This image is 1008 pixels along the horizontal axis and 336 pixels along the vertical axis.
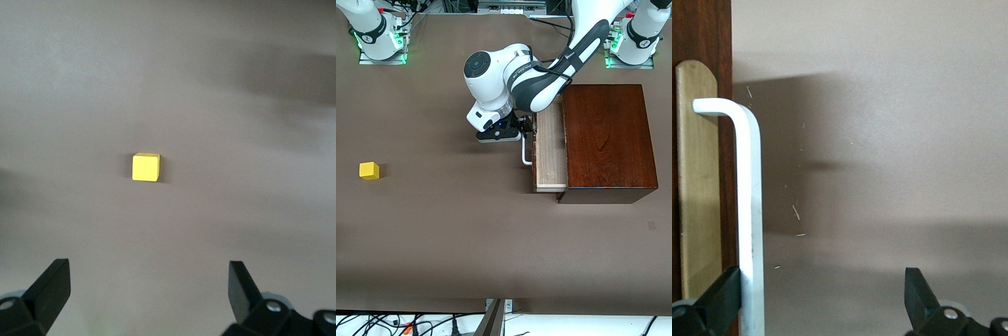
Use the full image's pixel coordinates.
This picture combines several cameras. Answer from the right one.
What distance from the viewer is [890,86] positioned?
0.263 m

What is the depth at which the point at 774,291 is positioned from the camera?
0.300m

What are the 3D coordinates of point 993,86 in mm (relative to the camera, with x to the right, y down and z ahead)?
(138, -73, 241)

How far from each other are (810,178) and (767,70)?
12.5 cm

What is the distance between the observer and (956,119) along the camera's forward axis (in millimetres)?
249

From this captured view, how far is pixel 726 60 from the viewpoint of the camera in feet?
0.572

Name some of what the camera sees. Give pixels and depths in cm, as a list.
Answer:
- handle bar [750, 211]: 13.2 cm

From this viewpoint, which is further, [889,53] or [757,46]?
[757,46]

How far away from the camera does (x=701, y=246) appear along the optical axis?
0.480 ft

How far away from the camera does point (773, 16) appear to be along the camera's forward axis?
290 millimetres

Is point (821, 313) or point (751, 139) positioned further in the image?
point (821, 313)

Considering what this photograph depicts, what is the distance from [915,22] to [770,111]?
6.66 inches

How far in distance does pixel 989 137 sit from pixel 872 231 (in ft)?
0.461

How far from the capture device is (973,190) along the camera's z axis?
24.8 cm

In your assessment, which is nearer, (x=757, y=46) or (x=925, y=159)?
(x=925, y=159)

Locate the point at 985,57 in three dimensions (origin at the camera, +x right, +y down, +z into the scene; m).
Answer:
(0.131, -0.100, 0.242)

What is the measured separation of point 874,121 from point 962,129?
0.081 metres

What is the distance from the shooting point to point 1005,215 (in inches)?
9.51
